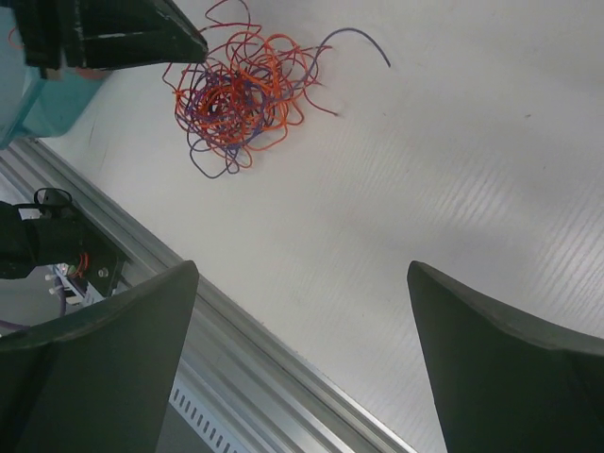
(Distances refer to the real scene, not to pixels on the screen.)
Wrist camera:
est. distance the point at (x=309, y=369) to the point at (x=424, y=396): 104 mm.
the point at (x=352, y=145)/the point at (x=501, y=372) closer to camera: The point at (x=501, y=372).
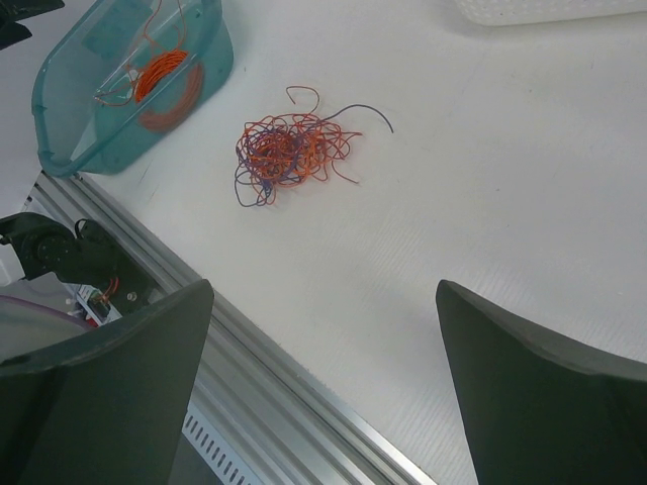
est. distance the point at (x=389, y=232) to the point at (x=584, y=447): 360 mm.
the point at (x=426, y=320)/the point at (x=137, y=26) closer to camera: The point at (x=426, y=320).
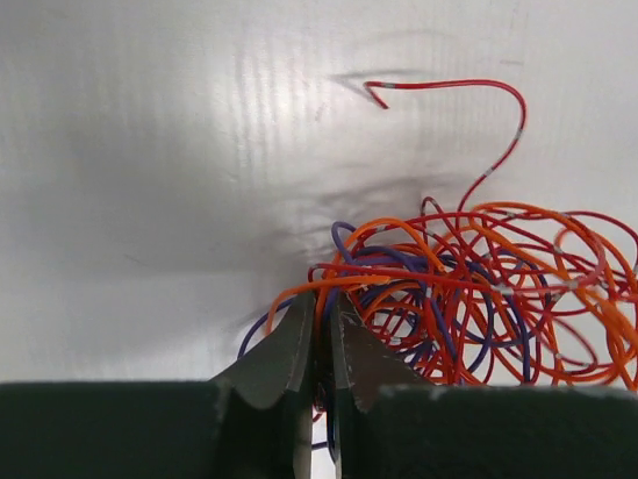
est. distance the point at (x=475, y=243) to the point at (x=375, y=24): 79 mm.
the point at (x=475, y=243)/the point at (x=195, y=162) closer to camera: The point at (x=195, y=162).
